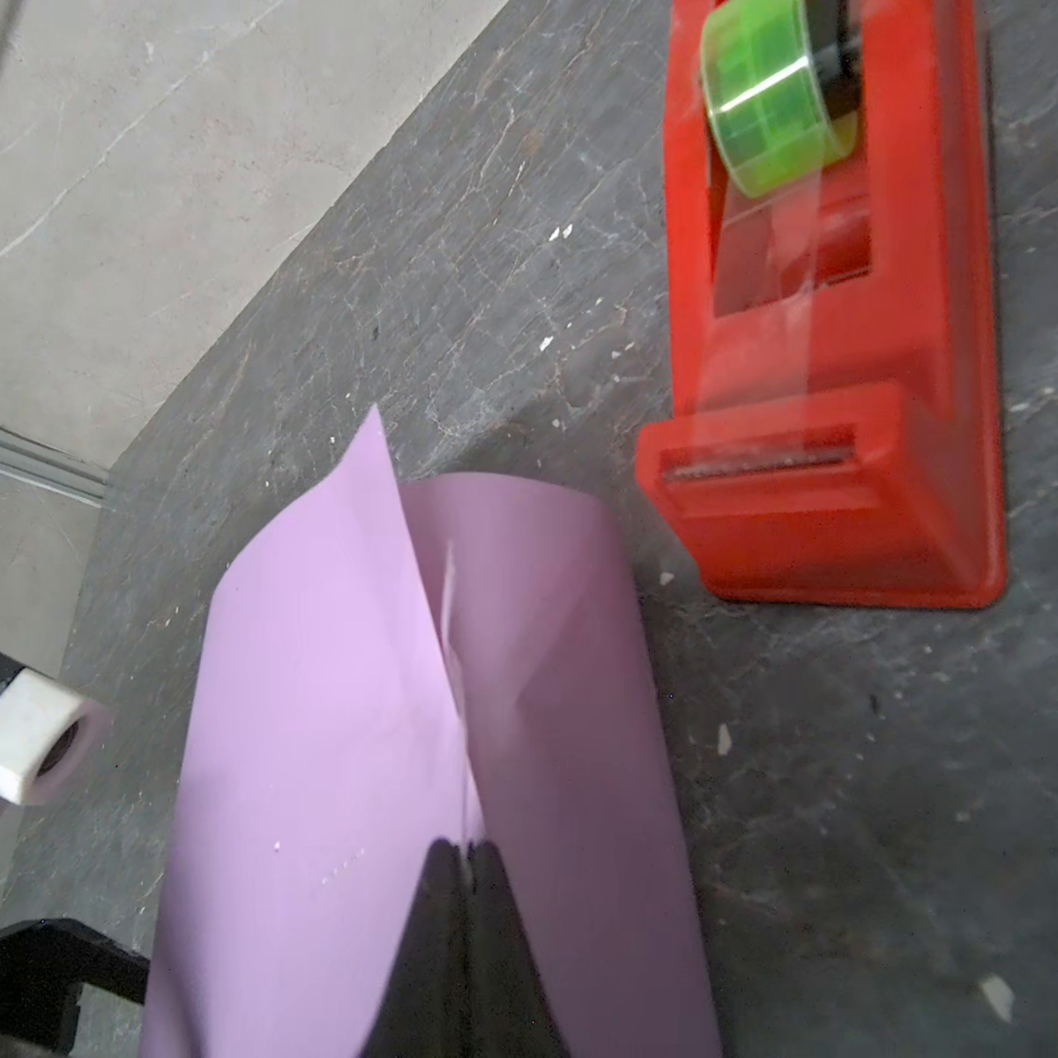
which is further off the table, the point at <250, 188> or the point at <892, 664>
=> The point at <250, 188>
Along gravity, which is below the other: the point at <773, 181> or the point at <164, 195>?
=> The point at <773, 181>
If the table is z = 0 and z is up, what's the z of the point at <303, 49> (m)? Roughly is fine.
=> Roughly 0.07m
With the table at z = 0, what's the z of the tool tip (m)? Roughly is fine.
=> Roughly 0.08m
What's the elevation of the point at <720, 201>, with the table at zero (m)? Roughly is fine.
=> Roughly 0.06m
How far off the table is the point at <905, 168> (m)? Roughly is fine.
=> Roughly 0.06m
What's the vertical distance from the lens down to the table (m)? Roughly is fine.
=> Roughly 0.16m
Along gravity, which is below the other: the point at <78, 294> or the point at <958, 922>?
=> The point at <958, 922>
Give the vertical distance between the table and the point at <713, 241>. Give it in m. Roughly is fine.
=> Roughly 0.06m
